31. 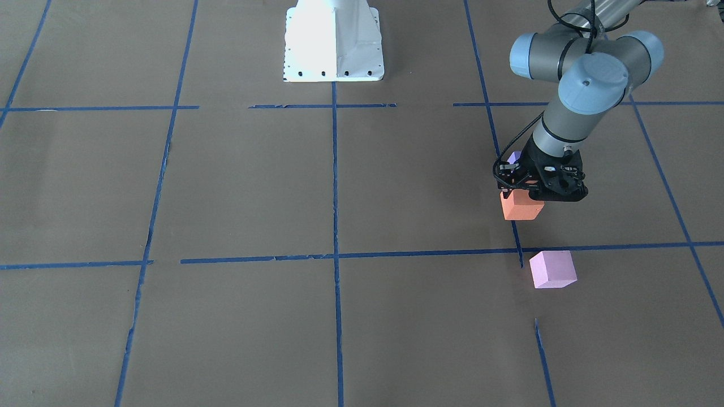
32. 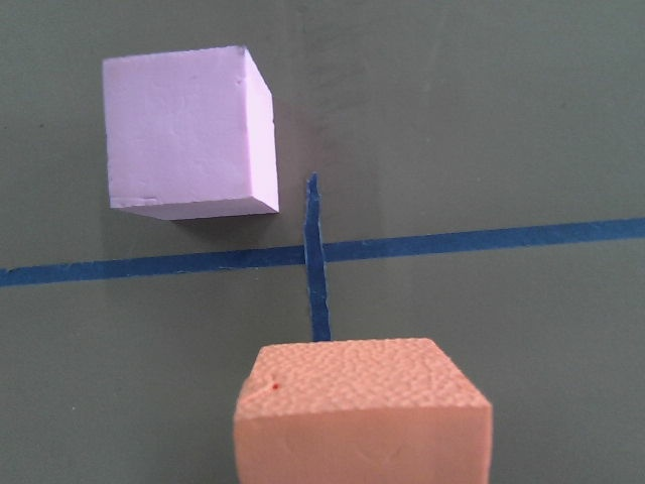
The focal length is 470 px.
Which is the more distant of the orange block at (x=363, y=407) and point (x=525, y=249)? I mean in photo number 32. Point (x=525, y=249)
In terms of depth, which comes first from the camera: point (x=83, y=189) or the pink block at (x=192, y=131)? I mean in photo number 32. The pink block at (x=192, y=131)
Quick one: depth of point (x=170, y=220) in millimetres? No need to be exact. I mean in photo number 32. ~247 mm
